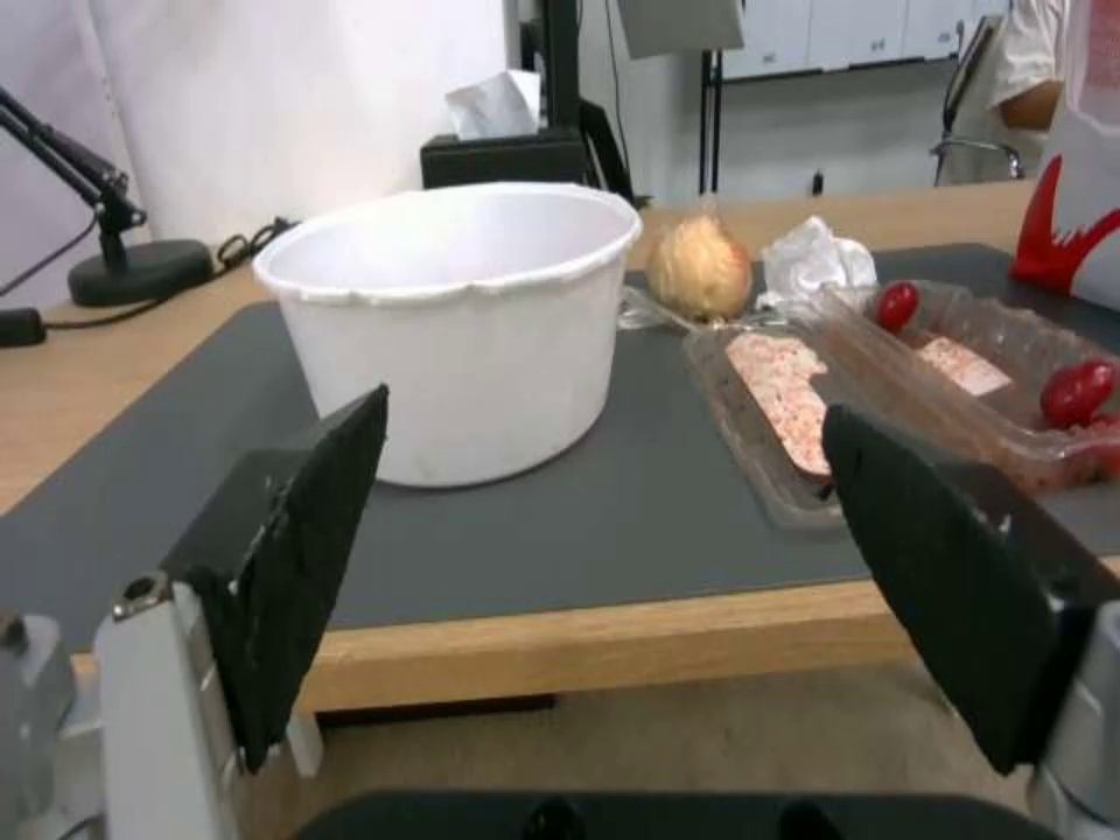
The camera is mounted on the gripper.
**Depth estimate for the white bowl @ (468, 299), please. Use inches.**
10.4 inches

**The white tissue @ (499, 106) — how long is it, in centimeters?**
11.9 centimeters

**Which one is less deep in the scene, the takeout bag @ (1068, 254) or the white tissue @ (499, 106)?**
the takeout bag

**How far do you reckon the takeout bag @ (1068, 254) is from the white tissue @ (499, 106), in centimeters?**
59.3 centimeters

